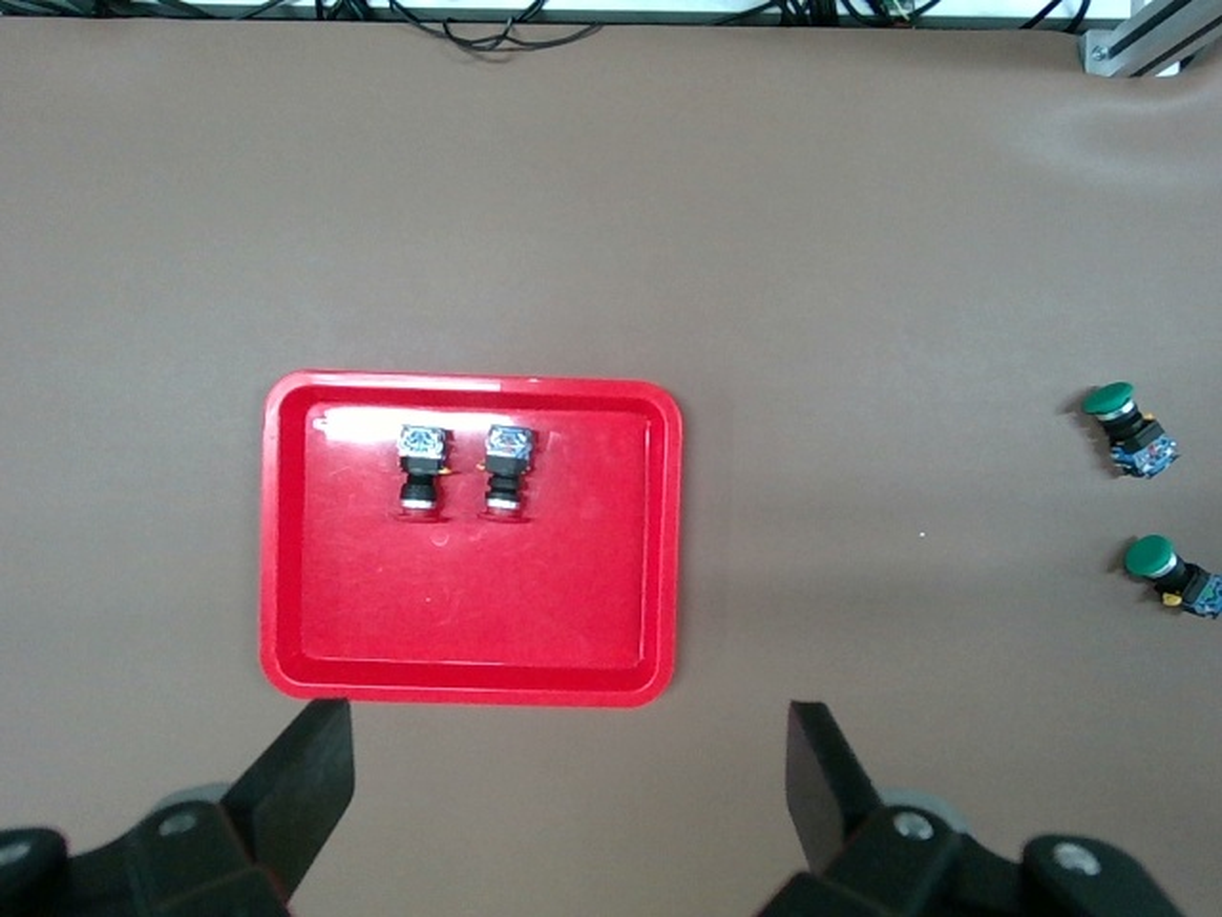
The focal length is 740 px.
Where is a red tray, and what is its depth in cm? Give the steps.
Pixel: (464, 606)
Edge pixels: (265, 533), (677, 545)
Span in the image = sqrt((677 - 265)**2 + (545 - 533)**2) = 412 px
Physical span ~ 33.0 cm
Depth = focal length * physical span / span in the image = 740 * 33.0 / 412 = 59.3 cm
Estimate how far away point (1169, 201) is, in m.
0.634
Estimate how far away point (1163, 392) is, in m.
0.640
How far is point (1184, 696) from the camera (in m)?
0.649
